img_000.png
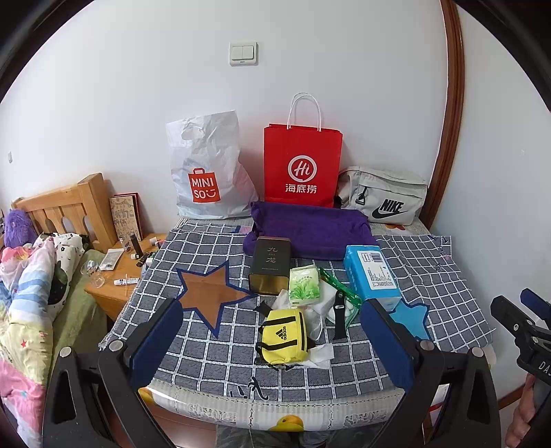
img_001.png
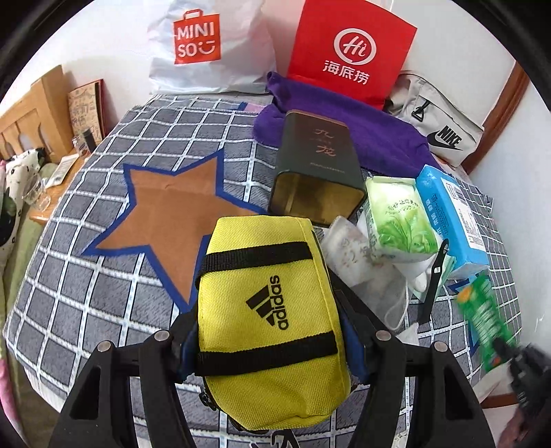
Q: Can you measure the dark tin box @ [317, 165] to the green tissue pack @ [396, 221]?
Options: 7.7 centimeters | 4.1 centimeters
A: 7.7 centimeters
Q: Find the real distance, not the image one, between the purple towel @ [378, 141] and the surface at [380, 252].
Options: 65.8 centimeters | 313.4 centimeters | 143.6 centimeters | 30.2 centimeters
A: 30.2 centimeters
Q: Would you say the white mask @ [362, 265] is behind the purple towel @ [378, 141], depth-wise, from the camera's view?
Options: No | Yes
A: No
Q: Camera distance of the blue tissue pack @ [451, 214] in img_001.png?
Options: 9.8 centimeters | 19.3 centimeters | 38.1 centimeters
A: 19.3 centimeters
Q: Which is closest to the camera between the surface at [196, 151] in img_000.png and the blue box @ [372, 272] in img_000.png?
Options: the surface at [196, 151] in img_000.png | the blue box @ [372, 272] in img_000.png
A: the blue box @ [372, 272] in img_000.png
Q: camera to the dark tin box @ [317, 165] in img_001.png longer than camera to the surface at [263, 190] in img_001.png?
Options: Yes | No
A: No
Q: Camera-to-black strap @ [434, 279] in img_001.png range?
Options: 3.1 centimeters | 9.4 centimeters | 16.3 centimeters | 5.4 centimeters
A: 16.3 centimeters
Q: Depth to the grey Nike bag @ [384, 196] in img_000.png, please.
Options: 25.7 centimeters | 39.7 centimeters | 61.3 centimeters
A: 61.3 centimeters
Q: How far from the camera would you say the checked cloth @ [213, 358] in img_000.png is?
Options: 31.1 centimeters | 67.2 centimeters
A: 31.1 centimeters
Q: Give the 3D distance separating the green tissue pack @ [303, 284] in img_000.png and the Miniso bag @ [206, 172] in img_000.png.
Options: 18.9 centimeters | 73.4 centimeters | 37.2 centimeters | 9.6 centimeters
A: 37.2 centimeters
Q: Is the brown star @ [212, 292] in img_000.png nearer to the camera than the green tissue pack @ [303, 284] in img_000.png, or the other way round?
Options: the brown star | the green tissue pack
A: the green tissue pack
